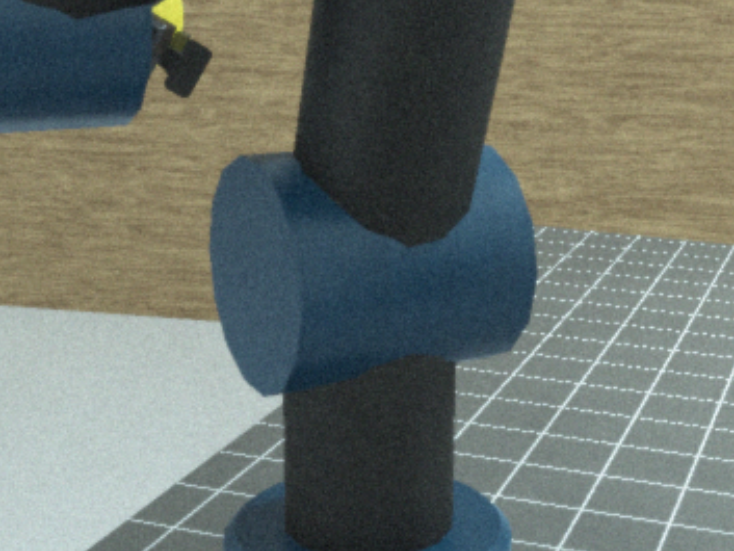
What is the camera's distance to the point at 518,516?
22.23 inches

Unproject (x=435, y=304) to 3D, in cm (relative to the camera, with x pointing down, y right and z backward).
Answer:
(1.0, 2.2, -42.8)

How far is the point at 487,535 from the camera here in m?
0.472

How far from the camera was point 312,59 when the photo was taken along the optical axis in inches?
16.06

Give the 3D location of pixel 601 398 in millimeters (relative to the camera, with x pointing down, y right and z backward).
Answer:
(67, 127, -702)

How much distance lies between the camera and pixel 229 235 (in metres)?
0.454

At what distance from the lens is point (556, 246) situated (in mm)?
1025

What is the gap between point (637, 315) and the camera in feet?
2.785

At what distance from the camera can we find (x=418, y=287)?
422mm

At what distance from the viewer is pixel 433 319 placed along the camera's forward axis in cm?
43.0

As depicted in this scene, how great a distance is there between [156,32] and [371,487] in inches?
8.82

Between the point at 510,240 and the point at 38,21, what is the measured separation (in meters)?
0.163

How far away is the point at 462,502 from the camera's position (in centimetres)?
49.9

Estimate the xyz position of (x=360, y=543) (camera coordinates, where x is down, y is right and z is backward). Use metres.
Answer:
(0.093, -0.002, -0.454)
